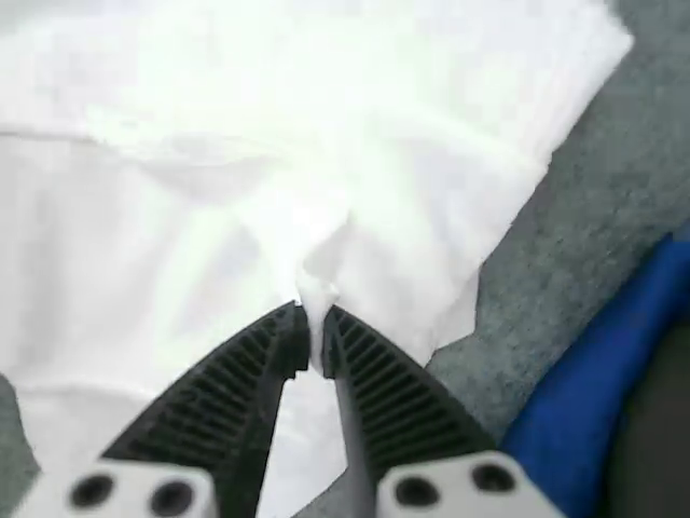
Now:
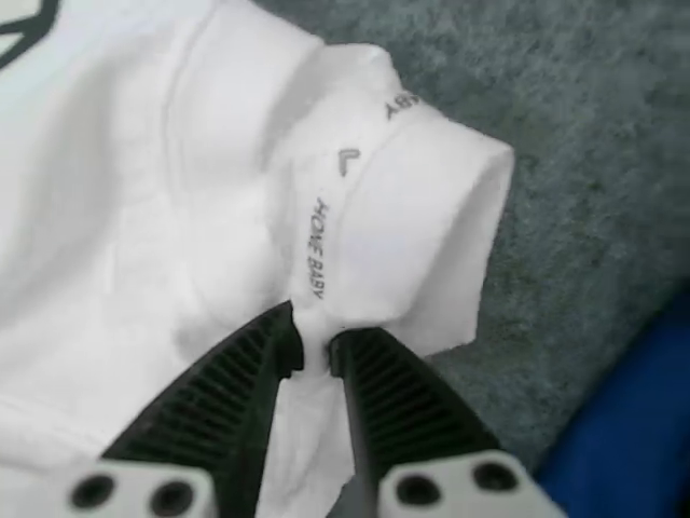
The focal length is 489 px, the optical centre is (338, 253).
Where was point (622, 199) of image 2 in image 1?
[561, 238]
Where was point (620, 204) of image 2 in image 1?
[560, 242]
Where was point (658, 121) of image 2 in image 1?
[585, 186]
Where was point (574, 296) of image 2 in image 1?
[529, 306]
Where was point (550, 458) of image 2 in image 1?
[513, 428]
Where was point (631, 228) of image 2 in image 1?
[568, 259]
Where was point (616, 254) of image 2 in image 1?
[558, 277]
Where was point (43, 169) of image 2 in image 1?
[160, 210]
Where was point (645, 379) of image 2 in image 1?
[578, 367]
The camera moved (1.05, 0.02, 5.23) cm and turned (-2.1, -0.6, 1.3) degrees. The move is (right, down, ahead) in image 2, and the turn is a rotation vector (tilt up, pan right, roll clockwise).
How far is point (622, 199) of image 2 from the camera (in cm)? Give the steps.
Match in image 1: (561, 238)
Lens distortion: small
Corrected for the turn = (561, 238) rotated by (2.1, 0.6, -1.3) degrees = (567, 215)
Disparity in x = 567 - 622 = -55 px
Pixels from centre = 567 - 338 = 229 px
Depth = (focal length * move right - pixels from centre * move ahead) / disparity = (489 * 1.05 - 229 * 5.23) / (-55) = (513.45 - 1197.67) / (-55) = -684.22 / (-55) = 12.4 cm
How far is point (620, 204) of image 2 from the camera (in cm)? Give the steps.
Match in image 1: (560, 242)
Lens distortion: small
Corrected for the turn = (560, 242) rotated by (2.1, 0.6, -1.3) degrees = (566, 219)
Disparity in x = 566 - 620 = -54 px
Pixels from centre = 566 - 338 = 228 px
Depth = (focal length * move right - pixels from centre * move ahead) / disparity = (489 * 1.05 - 228 * 5.23) / (-54) = (513.45 - 1192.44) / (-54) = -678.99 / (-54) = 12.6 cm
